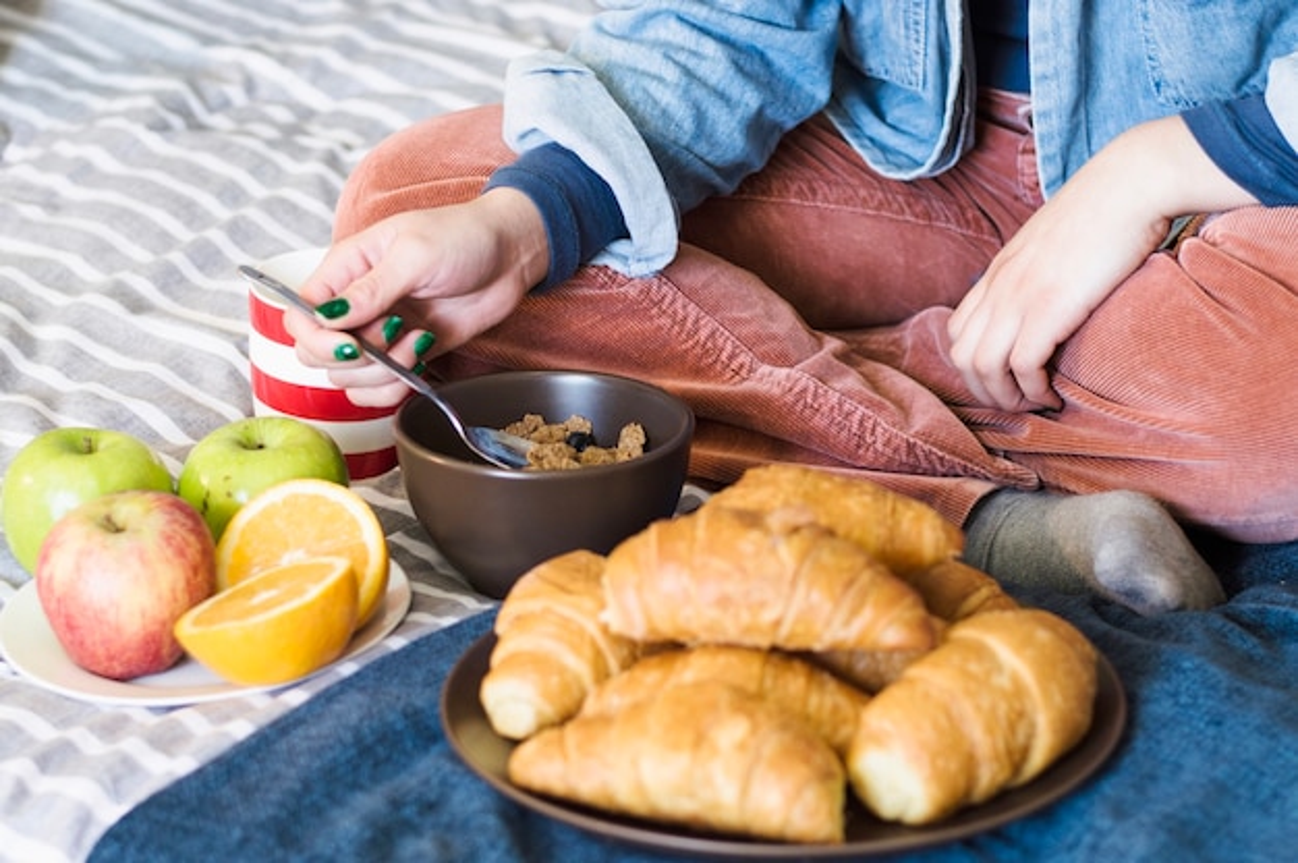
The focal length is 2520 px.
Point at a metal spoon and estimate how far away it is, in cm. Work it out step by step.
Pixel: (471, 434)
Endpoints: (241, 266), (525, 463)
Apparent size = √((525 − 241)² + (463 − 266)²) = 346 px
Actual size ≈ 16.5 cm
Depth = focal length × actual size / apparent size = 2520 × 16.5 / 346 = 120.2 cm
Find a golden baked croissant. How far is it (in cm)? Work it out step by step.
Pixel: (695, 766)
Endpoints: (517, 749), (844, 783)
Apparent size = √((844 − 517)² + (783 − 749)²) = 329 px
Actual size ≈ 12.0 cm
Depth = focal length × actual size / apparent size = 2520 × 12.0 / 329 = 91.9 cm
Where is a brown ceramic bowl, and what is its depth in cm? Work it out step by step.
Pixel: (538, 500)
Endpoints: (409, 496), (689, 442)
Apparent size = √((689 − 409)² + (496 − 442)²) = 285 px
Actual size ≈ 13.1 cm
Depth = focal length × actual size / apparent size = 2520 × 13.1 / 285 = 115.8 cm
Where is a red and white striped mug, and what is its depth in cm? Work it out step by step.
Pixel: (309, 382)
Endpoints: (258, 264), (370, 476)
Apparent size = √((370 − 258)² + (476 − 264)²) = 240 px
Actual size ≈ 12.8 cm
Depth = focal length × actual size / apparent size = 2520 × 12.8 / 240 = 134.4 cm
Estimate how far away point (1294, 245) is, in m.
1.21
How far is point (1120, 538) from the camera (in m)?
1.18
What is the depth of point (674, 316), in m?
1.31
